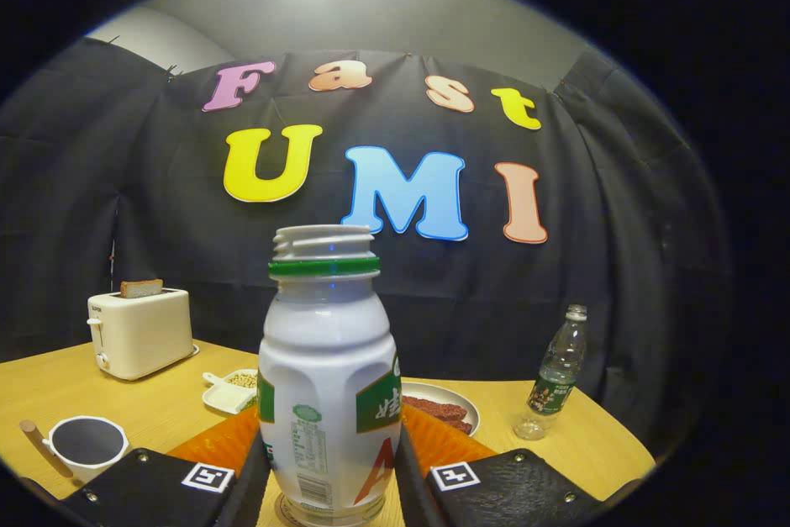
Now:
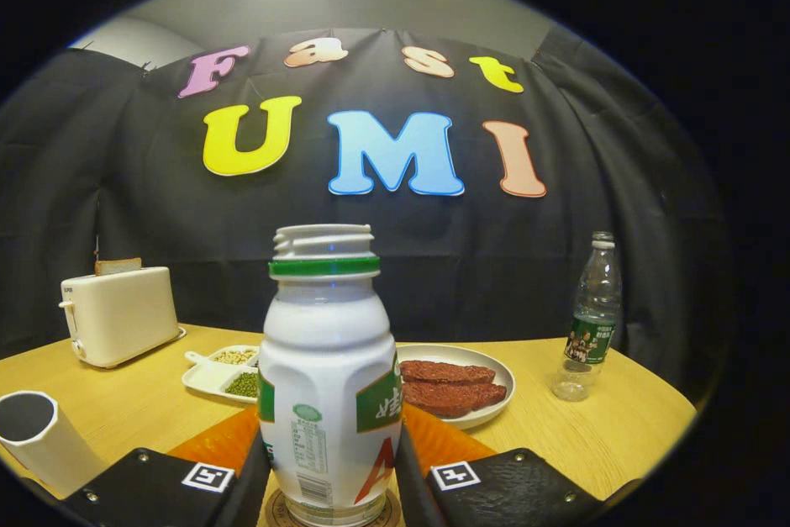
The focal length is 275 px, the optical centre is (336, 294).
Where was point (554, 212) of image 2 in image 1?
[552, 258]
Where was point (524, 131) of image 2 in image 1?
[534, 174]
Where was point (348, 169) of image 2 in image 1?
[360, 208]
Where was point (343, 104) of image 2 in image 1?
[362, 138]
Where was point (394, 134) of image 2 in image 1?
[407, 175]
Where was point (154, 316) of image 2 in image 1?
[173, 335]
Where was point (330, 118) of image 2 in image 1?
[348, 152]
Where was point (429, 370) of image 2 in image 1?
[410, 405]
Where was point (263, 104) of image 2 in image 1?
[285, 130]
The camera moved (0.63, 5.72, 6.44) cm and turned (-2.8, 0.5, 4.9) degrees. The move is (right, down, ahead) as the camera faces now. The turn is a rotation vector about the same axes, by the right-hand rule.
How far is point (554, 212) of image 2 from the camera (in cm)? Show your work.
Same point in image 1: (552, 258)
Lens distortion: too large to triangulate
Depth by eye ≈ 57.3 cm
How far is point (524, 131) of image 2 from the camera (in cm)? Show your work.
Same point in image 1: (534, 174)
Lens distortion: too large to triangulate
Depth by eye ≈ 54.8 cm
